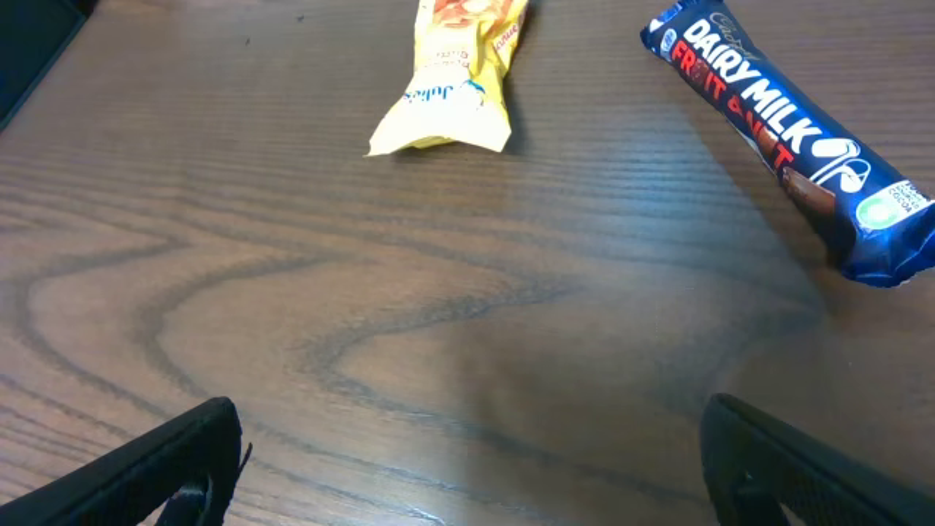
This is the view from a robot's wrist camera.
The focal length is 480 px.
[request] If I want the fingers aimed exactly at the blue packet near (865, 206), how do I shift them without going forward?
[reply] Translate 13 centimeters to the right and 3 centimeters up.
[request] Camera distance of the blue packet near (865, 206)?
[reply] About 15 centimeters.
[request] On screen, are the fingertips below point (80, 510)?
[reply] No.
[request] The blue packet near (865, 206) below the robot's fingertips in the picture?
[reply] No.
